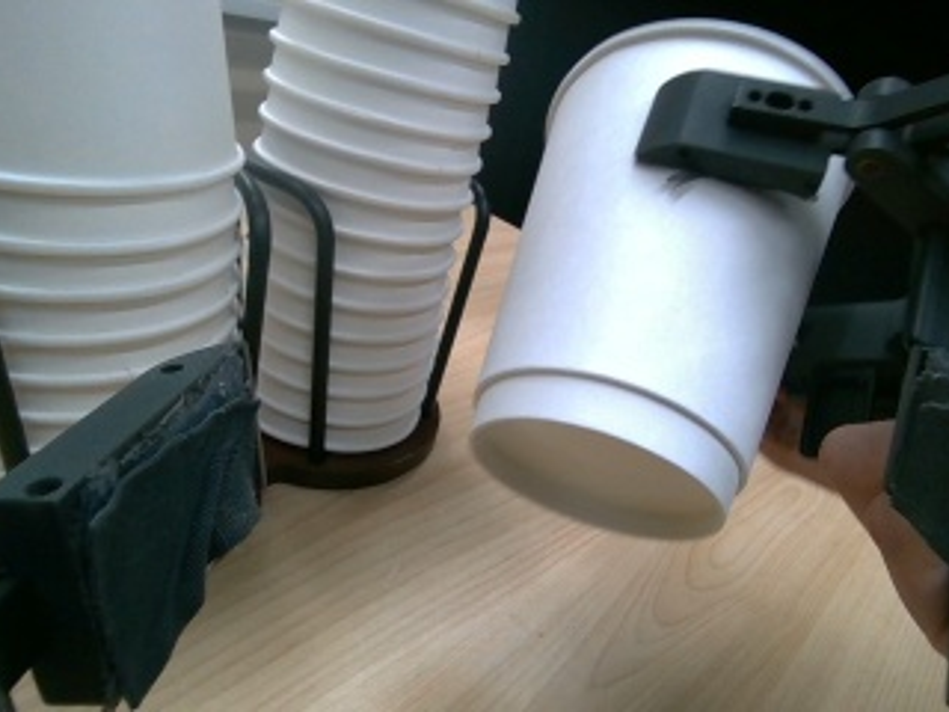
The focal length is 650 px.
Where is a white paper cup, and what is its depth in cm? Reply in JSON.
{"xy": [662, 274], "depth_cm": 13.2}
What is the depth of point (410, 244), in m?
0.243
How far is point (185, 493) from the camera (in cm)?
7.0
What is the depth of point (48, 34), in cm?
13.9
